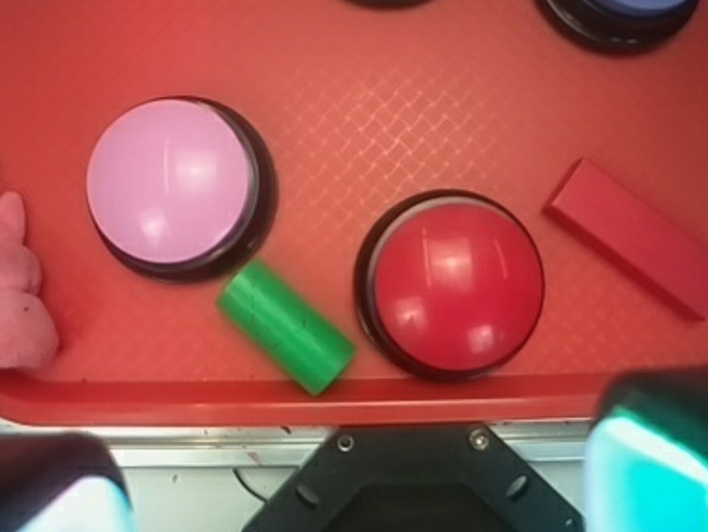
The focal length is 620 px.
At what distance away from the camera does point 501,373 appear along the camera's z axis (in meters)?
0.303

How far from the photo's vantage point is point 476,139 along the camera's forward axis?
31.0 cm

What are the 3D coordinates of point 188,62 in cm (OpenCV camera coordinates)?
(-8.6, -10.5, 31.5)

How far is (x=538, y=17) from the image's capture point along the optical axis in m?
0.313

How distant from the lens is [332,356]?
0.932 feet

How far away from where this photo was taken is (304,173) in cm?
31.0

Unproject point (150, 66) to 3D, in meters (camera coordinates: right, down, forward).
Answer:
(-0.105, -0.103, 0.315)

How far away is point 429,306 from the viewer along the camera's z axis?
272 millimetres

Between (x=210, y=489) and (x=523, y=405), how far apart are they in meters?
0.159

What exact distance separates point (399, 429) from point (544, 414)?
68mm

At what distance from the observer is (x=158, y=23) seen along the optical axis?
316 millimetres

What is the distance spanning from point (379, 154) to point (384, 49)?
0.181 ft

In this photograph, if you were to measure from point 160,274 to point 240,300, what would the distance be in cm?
4.2

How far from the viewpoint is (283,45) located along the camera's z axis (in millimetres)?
315

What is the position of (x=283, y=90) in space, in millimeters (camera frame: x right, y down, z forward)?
(-36, -89, 313)

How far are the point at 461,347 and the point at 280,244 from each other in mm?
103

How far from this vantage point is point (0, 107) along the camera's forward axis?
315 millimetres

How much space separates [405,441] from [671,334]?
143mm
